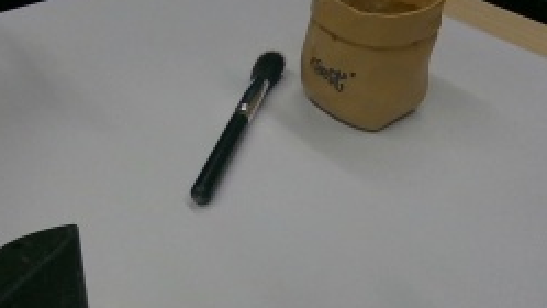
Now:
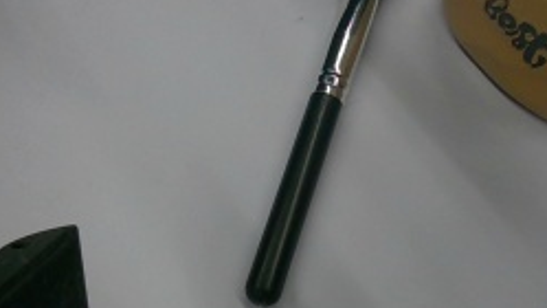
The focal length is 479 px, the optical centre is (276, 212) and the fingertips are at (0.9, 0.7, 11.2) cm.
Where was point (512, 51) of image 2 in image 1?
[330, 87]
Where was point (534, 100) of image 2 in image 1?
[348, 114]
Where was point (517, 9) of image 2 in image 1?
[325, 63]
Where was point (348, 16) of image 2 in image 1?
[253, 85]
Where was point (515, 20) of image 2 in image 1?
[326, 69]
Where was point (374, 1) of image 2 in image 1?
[267, 82]
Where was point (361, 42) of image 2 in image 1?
[260, 97]
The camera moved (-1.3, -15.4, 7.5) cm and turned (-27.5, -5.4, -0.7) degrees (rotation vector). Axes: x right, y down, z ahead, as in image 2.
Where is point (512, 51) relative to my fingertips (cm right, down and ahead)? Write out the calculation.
In image 1: (330, 87)
Lens distortion: small
Corrected for the turn = (330, 87) rotated by (27.5, 5.4, 0.7) degrees = (405, -226)
Disparity in y = -226 − 51 = -277 px
Pixels from centre = -226 − 212 = -438 px
Depth = (focal length × move down − pixels from centre × move ahead) ÷ disparity = (479 × (-15.4) − (-438) × 7.5) ÷ (-277) = (-7376.6 − (-3285)) ÷ (-277) = -4091.6 ÷ (-277) = 14.8 cm
Right of the camera = (x − centre x) × depth ÷ focal length = (512 − 276) × 14.8 ÷ 479 = 7.3 cm
Down from the camera = (y − centre y) × depth ÷ focal length = (51 − 212) × 14.8 ÷ 479 = -5.0 cm
From the fingertips = (right, down, depth) − fingertips = (7.3, -5.0, 14.8) − (0.9, 0.7, 11.2) = (6.4, -5.7, 3.6) cm
Between the fingers? no
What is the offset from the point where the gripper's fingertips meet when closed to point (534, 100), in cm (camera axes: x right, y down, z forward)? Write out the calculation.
In image 1: (348, 114)
Lens distortion: small
Corrected for the turn = (348, 114) rotated by (27.5, 5.4, 0.7) degrees = (425, -182)
Disparity in y = -182 − 100 = -282 px
Pixels from centre = -182 − 212 = -394 px
Depth = (focal length × move down − pixels from centre × move ahead) ÷ disparity = (479 × (-15.4) − (-394) × 7.5) ÷ (-282) = (-7376.6 − (-2955)) ÷ (-282) = -4421.6 ÷ (-282) = 15.7 cm
Right of the camera = (x − centre x) × depth ÷ focal length = (534 − 276) × 15.7 ÷ 479 = 8.5 cm
Down from the camera = (y − centre y) × depth ÷ focal length = (100 − 212) × 15.7 ÷ 479 = -3.7 cm
From the fingertips = (right, down, depth) − fingertips = (8.5, -3.7, 15.7) − (0.9, 0.7, 11.2) = (7.6, -4.4, 4.5) cm
Between the fingers? no
